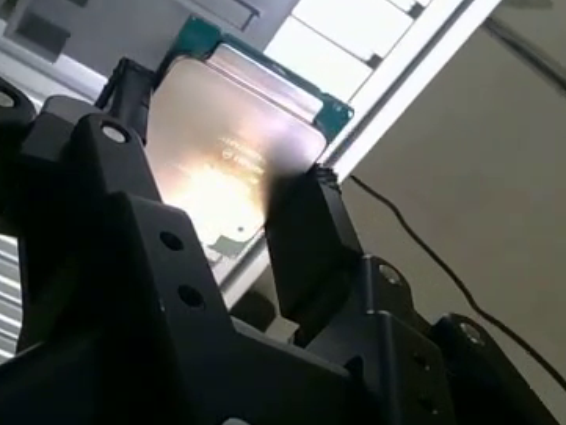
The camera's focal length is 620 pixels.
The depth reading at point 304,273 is 13.7 cm.
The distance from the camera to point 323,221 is 14.1 cm.
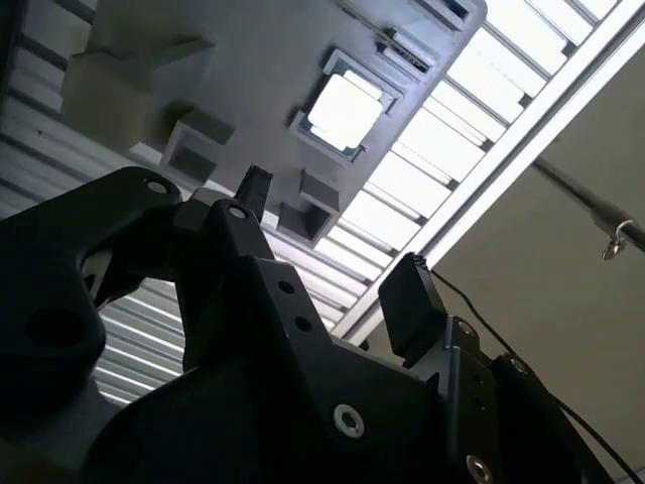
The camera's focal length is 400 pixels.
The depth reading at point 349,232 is 35.2 cm.
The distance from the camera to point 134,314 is 40.0 cm.
